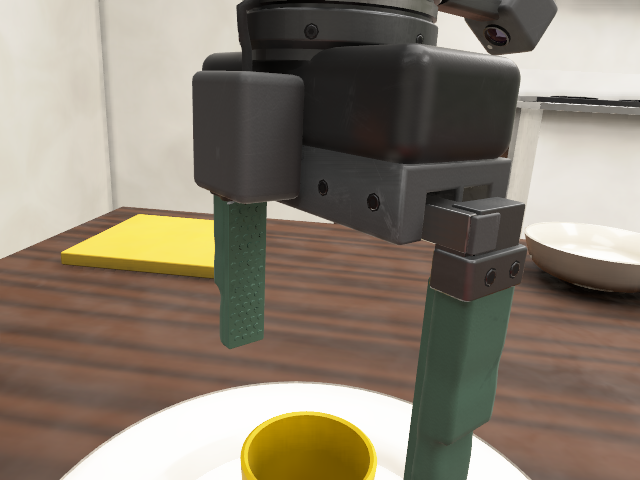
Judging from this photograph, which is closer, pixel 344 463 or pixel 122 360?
pixel 344 463

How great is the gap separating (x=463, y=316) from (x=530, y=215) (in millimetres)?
2417

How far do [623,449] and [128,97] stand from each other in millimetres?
2915

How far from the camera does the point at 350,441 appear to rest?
0.755 feet

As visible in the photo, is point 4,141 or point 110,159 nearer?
point 4,141

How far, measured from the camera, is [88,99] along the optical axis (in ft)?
8.647

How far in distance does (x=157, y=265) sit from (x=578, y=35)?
8.417 ft

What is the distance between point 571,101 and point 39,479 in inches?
95.44

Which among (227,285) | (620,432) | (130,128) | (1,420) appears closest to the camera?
(227,285)

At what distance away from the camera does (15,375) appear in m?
0.371

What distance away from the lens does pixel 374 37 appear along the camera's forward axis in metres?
0.134

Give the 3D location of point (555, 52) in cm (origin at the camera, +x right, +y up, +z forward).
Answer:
(116.7, 92.9, 245.8)

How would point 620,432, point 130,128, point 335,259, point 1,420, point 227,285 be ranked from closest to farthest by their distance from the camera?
point 227,285
point 1,420
point 620,432
point 335,259
point 130,128

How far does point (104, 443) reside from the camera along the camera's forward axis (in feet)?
0.917

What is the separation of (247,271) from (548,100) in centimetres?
232.9

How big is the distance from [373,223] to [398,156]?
19 millimetres

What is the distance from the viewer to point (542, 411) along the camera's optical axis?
0.362 meters

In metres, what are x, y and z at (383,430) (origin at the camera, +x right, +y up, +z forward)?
(0.040, -0.119, 0.309)

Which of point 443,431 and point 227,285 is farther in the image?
point 227,285

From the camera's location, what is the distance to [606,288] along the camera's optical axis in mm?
562

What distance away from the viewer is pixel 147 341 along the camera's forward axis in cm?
43.0

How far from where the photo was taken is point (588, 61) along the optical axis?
2.452 m

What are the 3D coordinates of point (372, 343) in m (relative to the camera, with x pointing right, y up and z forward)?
(0.047, -0.093, 0.448)
